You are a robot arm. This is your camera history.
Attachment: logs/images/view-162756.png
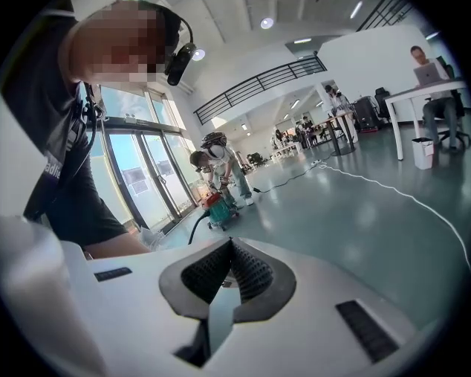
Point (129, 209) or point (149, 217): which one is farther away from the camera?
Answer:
point (149, 217)
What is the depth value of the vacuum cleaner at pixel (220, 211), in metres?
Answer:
1.41
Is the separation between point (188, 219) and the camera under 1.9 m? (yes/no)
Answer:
No.
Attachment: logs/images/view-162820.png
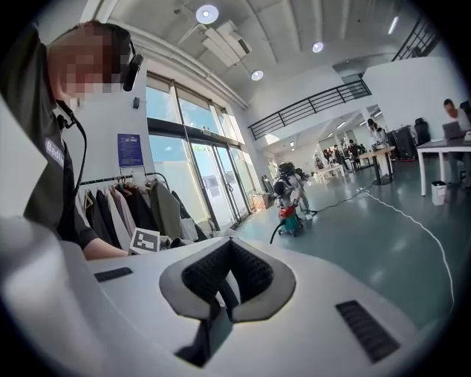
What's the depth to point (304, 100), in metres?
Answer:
3.70
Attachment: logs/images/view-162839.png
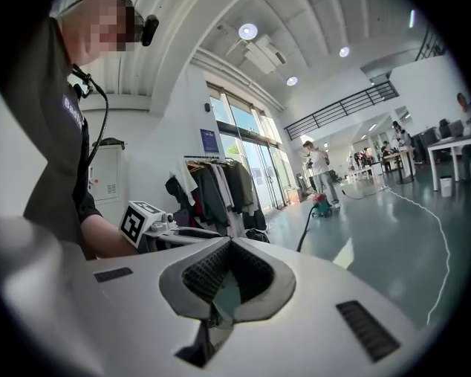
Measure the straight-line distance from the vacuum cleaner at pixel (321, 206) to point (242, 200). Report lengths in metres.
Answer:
1.81
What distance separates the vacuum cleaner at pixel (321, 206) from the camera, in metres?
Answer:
2.02
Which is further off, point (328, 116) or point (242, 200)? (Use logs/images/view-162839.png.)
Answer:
point (328, 116)
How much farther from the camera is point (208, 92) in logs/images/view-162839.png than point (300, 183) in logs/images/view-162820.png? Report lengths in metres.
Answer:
0.72
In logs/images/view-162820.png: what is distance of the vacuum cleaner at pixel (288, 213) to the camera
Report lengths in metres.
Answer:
1.79
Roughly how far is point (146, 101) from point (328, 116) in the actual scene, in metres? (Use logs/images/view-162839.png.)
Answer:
6.64
